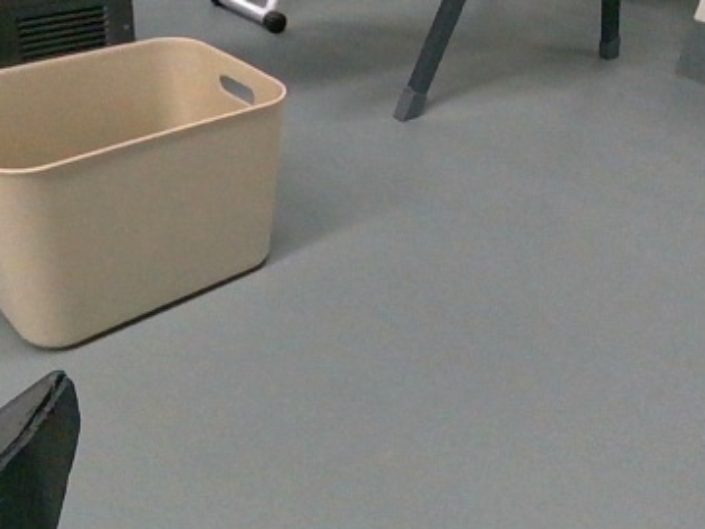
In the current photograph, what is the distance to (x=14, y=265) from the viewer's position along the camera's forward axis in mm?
826

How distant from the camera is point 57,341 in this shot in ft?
2.891

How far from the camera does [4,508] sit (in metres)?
0.079

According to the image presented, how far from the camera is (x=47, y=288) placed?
0.842m

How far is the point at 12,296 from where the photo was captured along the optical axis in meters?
0.857

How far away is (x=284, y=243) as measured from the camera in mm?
1126

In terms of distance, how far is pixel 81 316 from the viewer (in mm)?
881

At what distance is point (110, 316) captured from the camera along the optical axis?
2.987 ft

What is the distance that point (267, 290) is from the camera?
1024 mm

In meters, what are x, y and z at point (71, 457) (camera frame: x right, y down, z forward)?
(-0.036, 0.025, 0.099)
